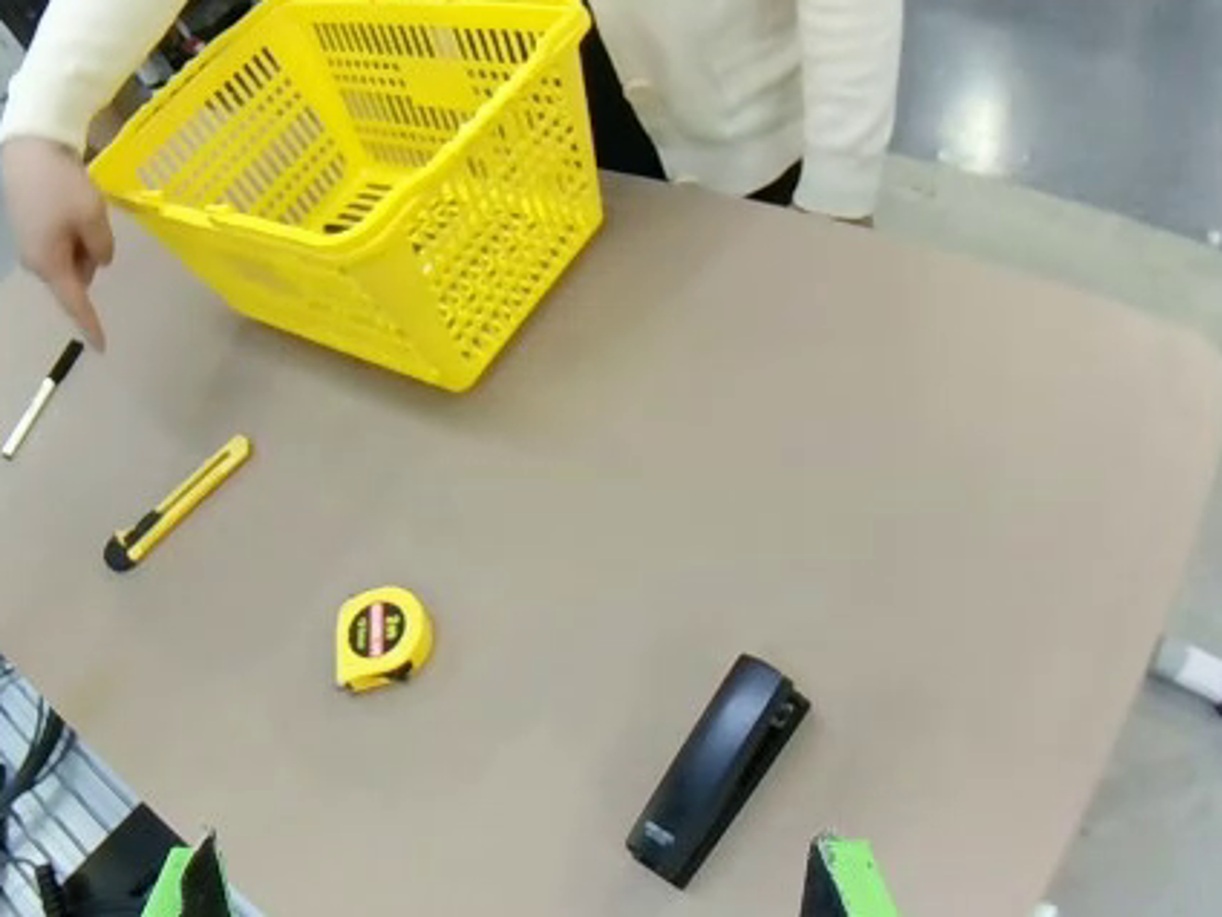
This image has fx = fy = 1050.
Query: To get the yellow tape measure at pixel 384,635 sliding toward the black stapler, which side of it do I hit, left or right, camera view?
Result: left
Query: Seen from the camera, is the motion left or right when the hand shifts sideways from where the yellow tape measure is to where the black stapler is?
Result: right
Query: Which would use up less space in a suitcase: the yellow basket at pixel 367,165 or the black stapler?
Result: the black stapler
